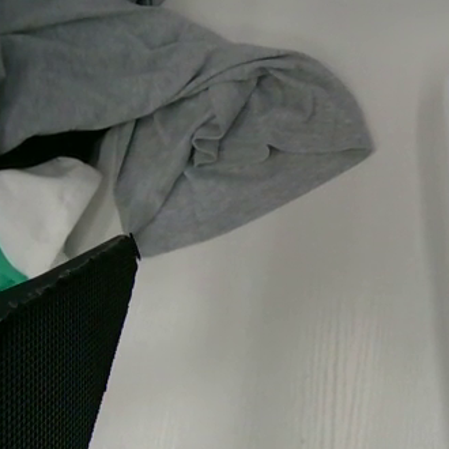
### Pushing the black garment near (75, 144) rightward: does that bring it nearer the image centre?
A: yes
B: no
A

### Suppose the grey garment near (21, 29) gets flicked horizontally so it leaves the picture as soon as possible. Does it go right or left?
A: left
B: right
A

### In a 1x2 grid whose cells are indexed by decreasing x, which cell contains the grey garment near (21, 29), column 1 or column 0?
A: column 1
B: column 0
A

